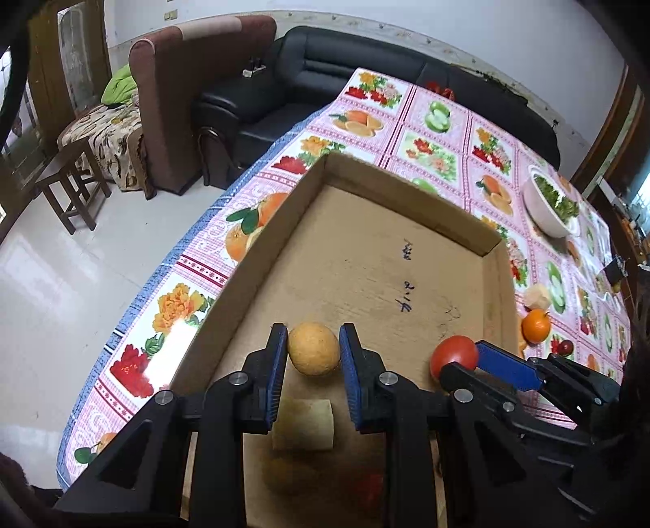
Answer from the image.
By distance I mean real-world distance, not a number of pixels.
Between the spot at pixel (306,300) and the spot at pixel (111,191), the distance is 183.1 centimeters.
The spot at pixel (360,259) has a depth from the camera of 20.1 centimeters.
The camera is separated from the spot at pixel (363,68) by 102.2 centimeters.
